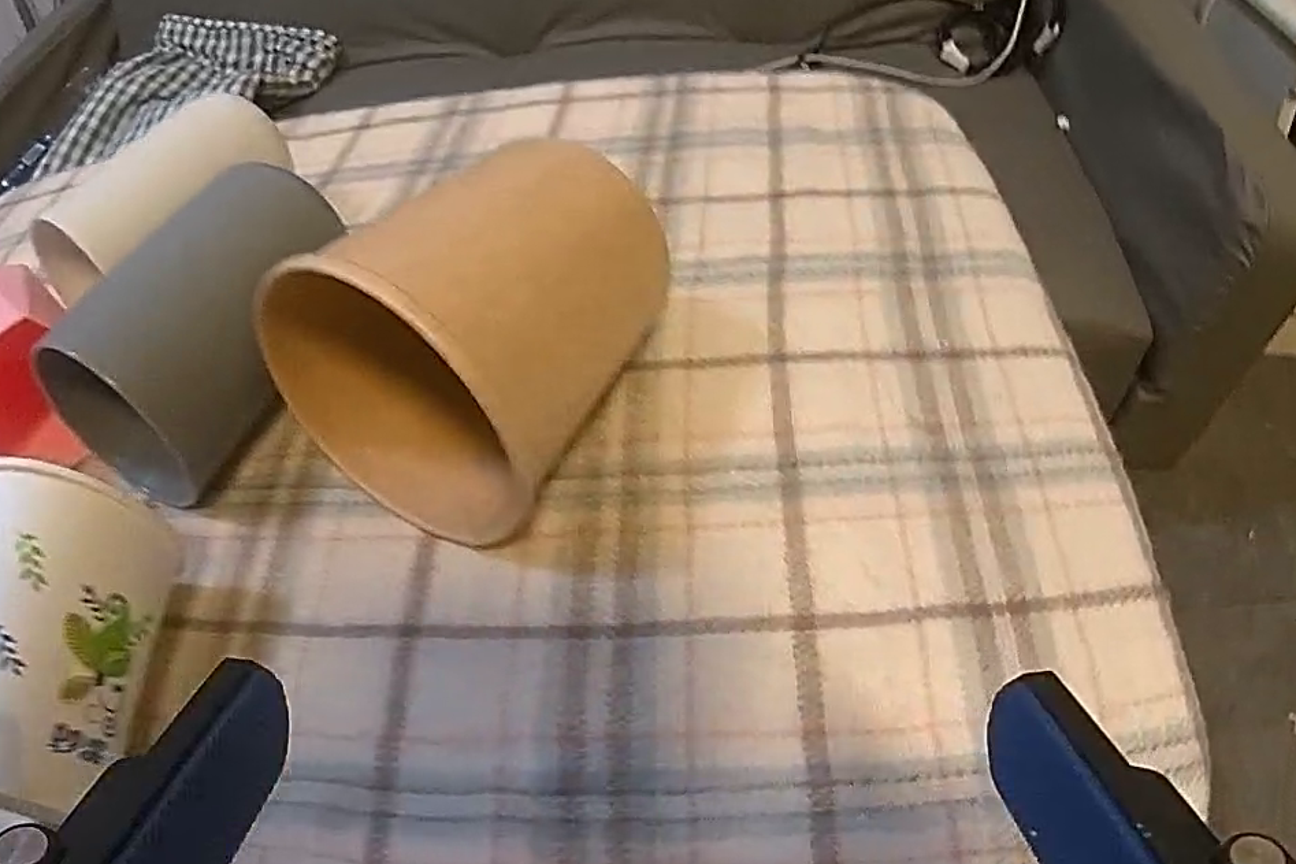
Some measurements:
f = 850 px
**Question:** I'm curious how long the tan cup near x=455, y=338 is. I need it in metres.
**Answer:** approx. 0.114 m

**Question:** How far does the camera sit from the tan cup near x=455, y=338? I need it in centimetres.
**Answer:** approx. 17.2 cm

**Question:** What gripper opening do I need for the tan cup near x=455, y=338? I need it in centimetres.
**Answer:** approx. 7.3 cm

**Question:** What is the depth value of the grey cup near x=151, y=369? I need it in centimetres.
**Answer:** approx. 20.2 cm

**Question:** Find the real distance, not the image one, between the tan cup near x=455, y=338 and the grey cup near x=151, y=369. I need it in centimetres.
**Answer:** approx. 10.0 cm

